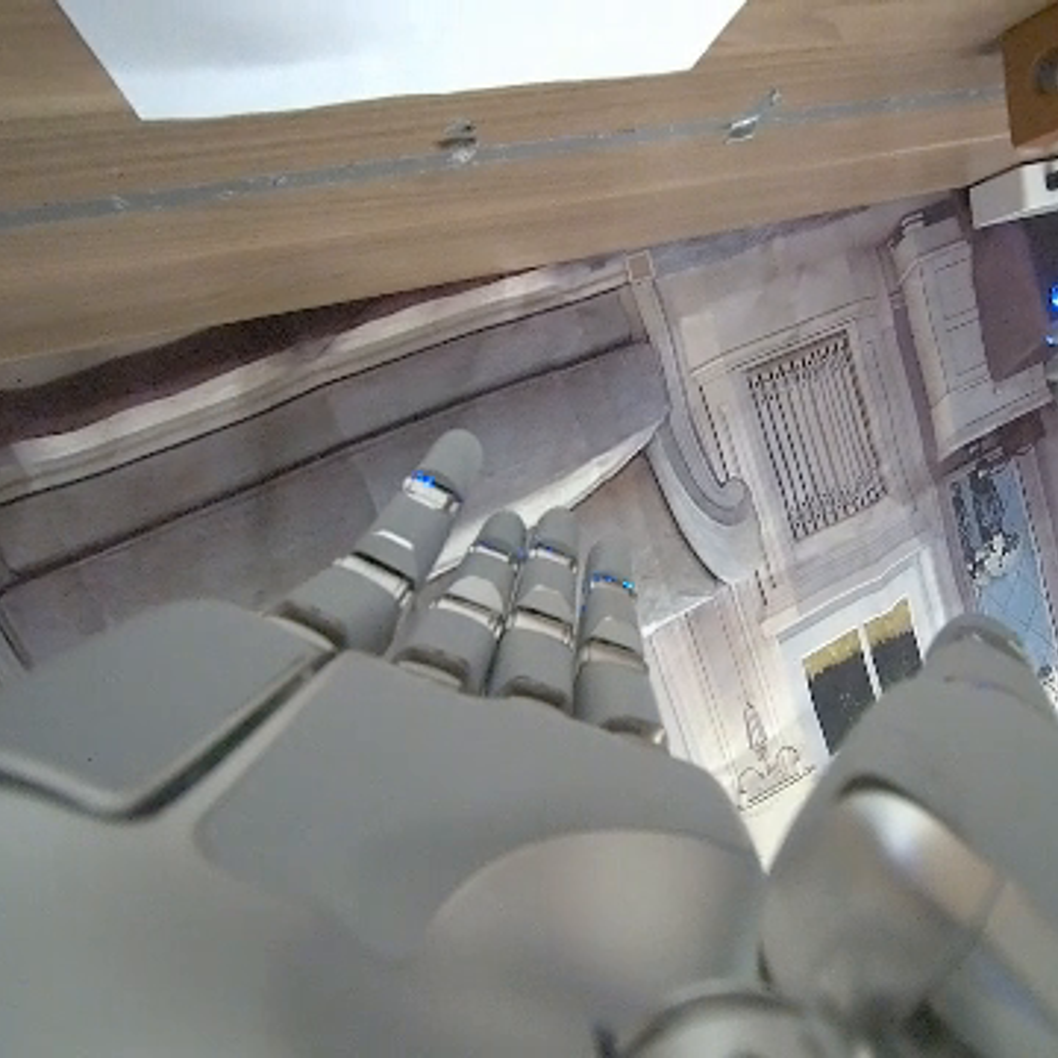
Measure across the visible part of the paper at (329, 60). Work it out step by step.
Actual size ~ 21.5 cm
Edges: (98, 60), (697, 60)
Size in pixels = 697 - 98 = 599 px
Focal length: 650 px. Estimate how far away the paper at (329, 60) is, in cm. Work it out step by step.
Distance from the camera = focal length * actual size / size in pixels = 650 * 21.5 / 599 = 23.3 cm
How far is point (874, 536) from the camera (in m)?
0.77
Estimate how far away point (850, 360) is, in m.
0.74
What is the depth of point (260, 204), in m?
0.31
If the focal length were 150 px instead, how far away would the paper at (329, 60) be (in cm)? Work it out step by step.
Distance from the camera = focal length * actual size / size in pixels = 150 * 21.5 / 599 = 5.4 cm
